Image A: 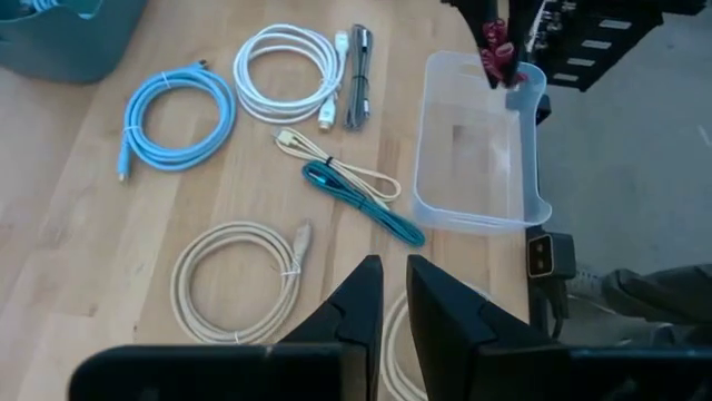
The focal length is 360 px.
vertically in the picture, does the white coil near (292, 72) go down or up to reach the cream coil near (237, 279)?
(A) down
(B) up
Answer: (A)
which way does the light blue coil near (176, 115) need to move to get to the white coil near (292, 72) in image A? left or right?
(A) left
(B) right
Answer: (B)
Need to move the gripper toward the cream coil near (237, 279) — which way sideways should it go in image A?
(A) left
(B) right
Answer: (A)
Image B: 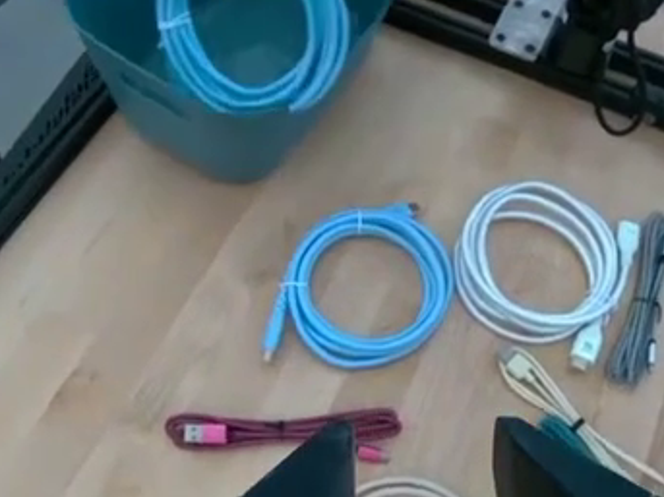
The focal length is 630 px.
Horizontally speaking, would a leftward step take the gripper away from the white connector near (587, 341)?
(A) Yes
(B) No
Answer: (A)
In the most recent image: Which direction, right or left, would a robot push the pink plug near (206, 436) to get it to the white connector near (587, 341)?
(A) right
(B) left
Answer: (A)
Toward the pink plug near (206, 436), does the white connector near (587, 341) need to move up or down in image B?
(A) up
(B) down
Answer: (B)
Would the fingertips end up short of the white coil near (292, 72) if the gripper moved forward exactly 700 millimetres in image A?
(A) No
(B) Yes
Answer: (A)
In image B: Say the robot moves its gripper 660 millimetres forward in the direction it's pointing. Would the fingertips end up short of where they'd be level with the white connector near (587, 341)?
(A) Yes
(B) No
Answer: (B)
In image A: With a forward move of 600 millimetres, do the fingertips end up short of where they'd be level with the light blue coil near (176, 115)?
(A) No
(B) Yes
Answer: (A)
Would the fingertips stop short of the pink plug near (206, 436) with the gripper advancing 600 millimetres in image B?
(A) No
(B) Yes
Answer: (A)
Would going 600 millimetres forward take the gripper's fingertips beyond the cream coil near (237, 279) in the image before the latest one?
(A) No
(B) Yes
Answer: (B)
